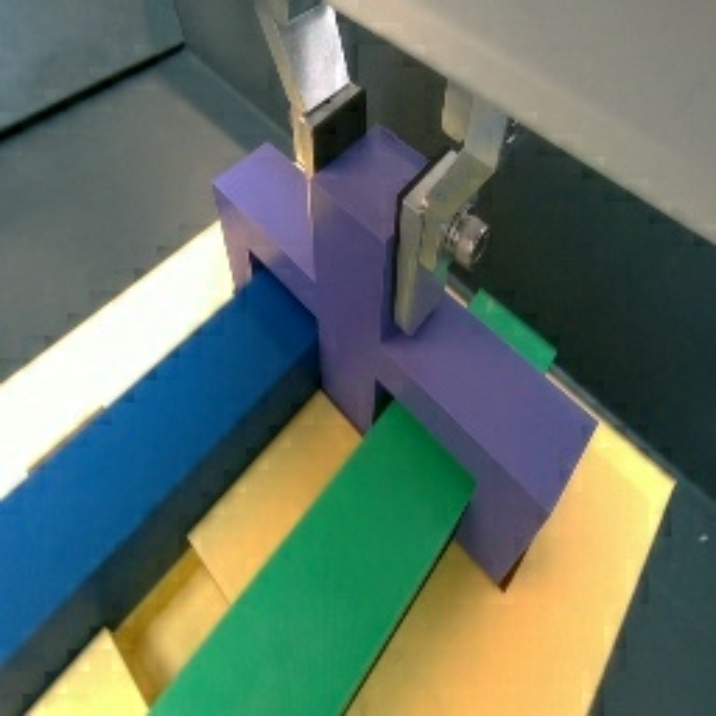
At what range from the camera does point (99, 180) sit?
33.2cm

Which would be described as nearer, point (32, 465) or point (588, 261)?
point (32, 465)

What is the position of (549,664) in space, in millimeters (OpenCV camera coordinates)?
(69, 80, 149)

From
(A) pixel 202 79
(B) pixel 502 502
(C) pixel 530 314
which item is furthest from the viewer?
(A) pixel 202 79

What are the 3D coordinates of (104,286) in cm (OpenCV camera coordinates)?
(-16.1, -3.5, 28.5)

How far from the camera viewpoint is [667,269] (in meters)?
0.211

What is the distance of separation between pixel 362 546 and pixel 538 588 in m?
0.073

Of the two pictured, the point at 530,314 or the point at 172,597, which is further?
the point at 530,314

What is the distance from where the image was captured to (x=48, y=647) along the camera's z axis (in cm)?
13.0

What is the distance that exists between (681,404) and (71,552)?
0.924 ft

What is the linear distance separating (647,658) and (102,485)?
0.786 feet

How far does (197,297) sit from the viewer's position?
214 millimetres

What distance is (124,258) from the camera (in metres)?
0.297

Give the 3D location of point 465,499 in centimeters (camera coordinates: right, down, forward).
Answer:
(3.9, 3.5, 14.5)

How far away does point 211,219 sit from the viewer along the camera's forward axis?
0.319 m

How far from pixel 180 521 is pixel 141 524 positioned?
0.061ft

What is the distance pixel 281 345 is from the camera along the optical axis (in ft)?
0.556

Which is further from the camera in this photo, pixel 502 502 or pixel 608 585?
pixel 608 585

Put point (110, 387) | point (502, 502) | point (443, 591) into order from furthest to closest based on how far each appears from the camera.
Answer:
point (110, 387) → point (443, 591) → point (502, 502)

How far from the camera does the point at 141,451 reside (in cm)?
14.7

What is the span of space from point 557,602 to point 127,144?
38.0 centimetres

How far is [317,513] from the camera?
141mm

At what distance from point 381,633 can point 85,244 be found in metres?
0.287
